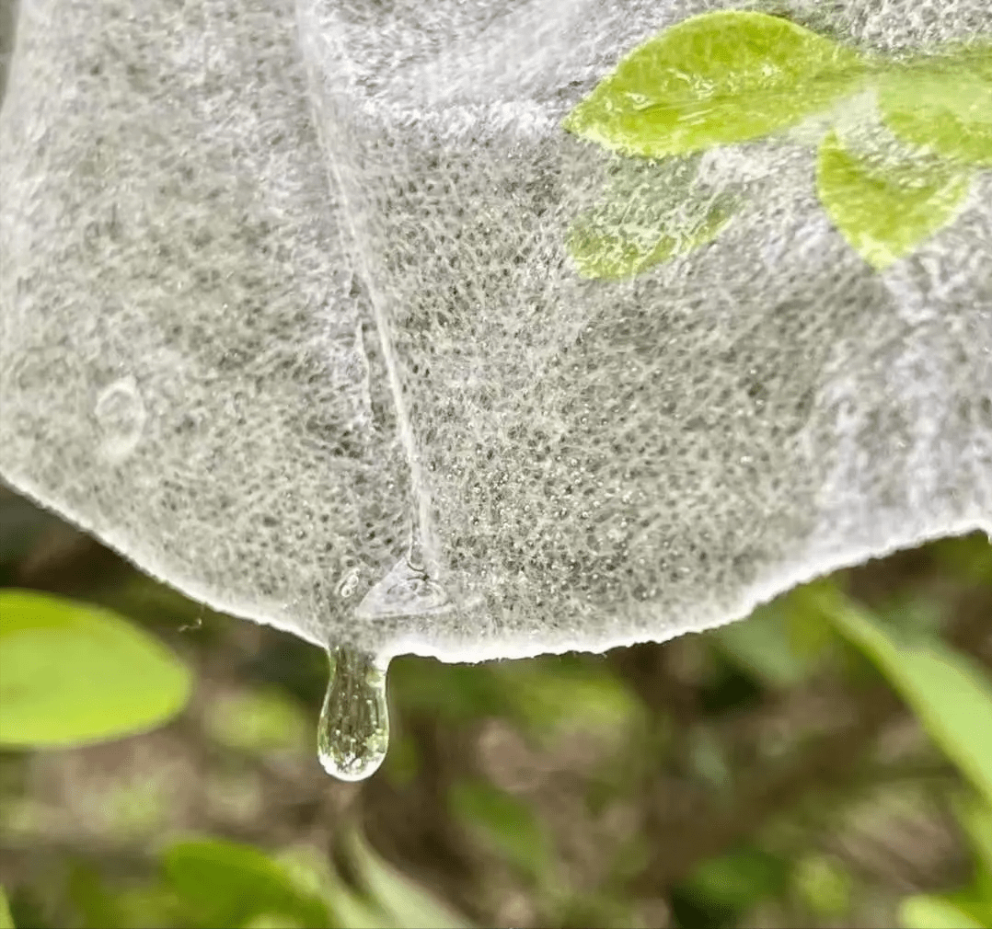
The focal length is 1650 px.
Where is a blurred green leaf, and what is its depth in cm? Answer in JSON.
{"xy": [715, 85], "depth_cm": 9.6}
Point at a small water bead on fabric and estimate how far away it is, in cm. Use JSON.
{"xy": [120, 419], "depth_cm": 11.3}
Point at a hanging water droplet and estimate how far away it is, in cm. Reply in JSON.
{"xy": [354, 715], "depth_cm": 11.2}
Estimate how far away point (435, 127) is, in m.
0.108
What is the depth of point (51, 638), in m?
0.127
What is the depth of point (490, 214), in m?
0.105
